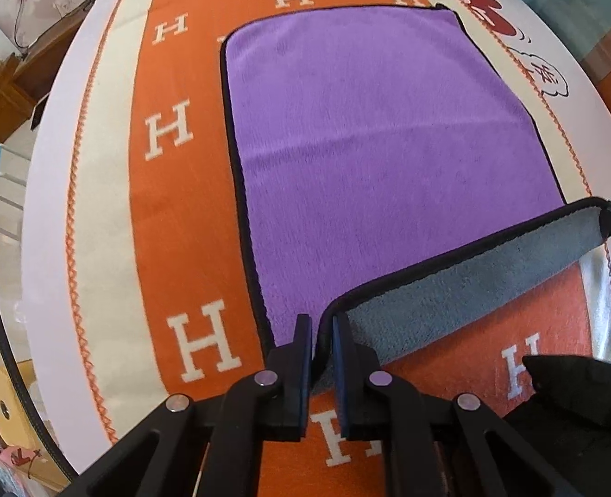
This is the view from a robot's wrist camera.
Prompt: How far apart are the purple towel @ x=365, y=132 and the grey underside @ x=467, y=290 in real space, point to point? In inches, please. Reply in plain English.
Response: Somewhere around 5.2 inches.

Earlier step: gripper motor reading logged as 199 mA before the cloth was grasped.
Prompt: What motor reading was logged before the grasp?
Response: The gripper motor reading logged before the grasp was 199 mA.

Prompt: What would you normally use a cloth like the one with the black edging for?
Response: Wiping or drying things

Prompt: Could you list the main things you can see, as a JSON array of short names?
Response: ["purple cloth with black trim", "orange and cream mat with letters", "black gripper fingers", "white table"]

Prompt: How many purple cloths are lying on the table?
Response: One

